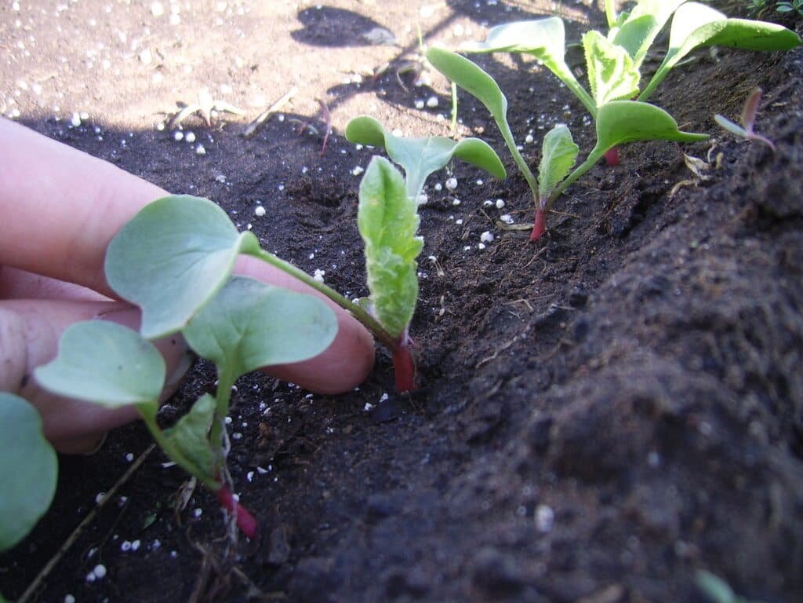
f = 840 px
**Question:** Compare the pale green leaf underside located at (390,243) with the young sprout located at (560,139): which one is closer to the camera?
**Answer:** The pale green leaf underside

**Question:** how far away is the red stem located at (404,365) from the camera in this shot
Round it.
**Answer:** 14 cm

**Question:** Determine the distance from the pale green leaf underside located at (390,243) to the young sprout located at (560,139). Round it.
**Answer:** 4 cm

